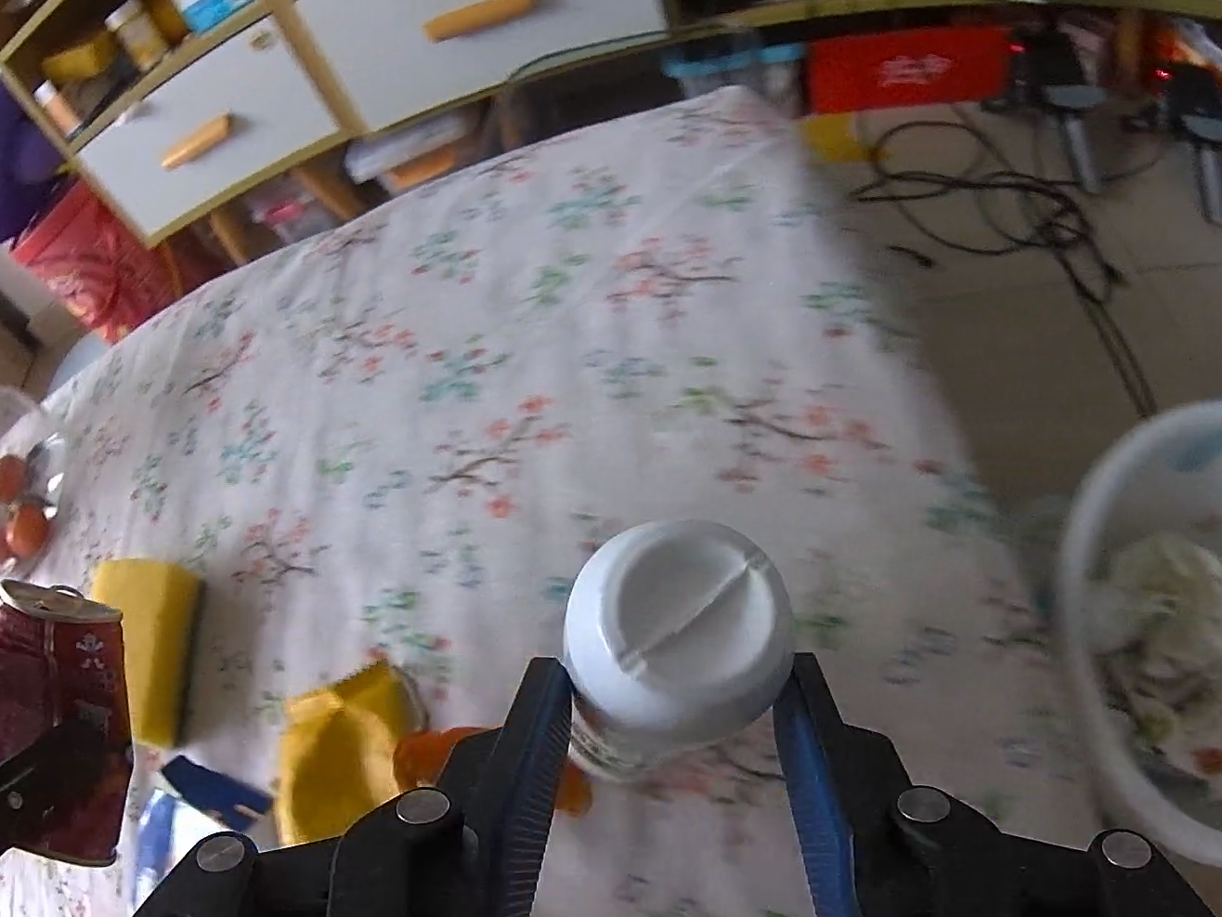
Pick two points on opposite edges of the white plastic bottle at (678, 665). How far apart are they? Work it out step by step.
Physical span ~ 3.7 cm
Endpoints: (665, 520), (687, 751)
Span in pixels = sqrt((687 - 665)**2 + (751 - 520)**2) = 232 px
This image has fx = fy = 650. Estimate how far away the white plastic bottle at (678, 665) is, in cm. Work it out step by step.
Depth = focal length * physical span / span in pixels = 650 * 3.7 / 232 = 10.4 cm
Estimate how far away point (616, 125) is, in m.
0.323
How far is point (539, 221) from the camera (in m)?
0.297
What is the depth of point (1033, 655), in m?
0.166
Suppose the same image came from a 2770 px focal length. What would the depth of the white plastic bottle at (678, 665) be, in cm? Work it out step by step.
Depth = focal length * physical span / span in pixels = 2770 * 3.7 / 232 = 44.2 cm
